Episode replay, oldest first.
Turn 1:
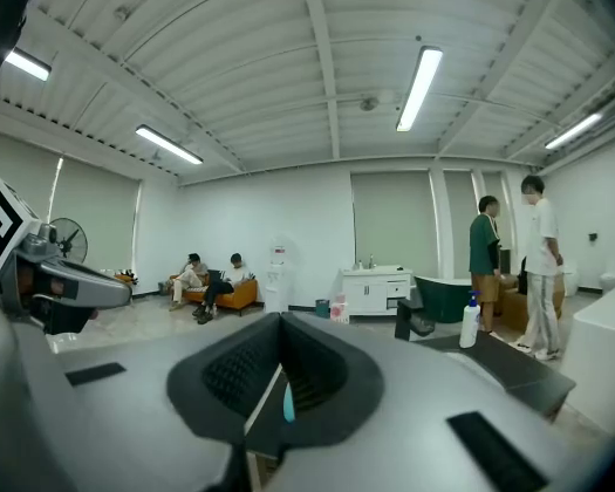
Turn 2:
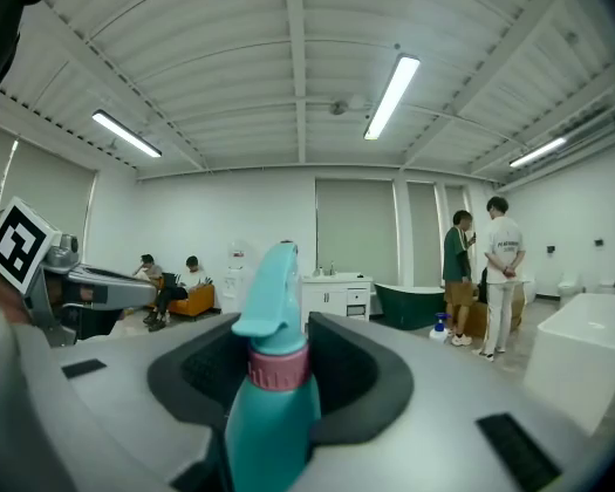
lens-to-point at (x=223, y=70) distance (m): 1.09
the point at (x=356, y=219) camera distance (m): 3.04
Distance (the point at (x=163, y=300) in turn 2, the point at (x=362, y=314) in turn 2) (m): 2.77
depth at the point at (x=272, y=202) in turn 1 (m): 3.19
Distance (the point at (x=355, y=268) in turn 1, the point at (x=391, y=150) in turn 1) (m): 2.07
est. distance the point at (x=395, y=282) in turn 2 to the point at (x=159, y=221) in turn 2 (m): 4.62
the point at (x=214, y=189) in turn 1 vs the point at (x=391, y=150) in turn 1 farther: point at (x=214, y=189) in turn 1
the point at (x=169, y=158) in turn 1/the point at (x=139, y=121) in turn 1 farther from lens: point at (x=169, y=158) in turn 1
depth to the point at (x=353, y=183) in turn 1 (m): 3.02
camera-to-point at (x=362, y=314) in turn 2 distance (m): 2.47
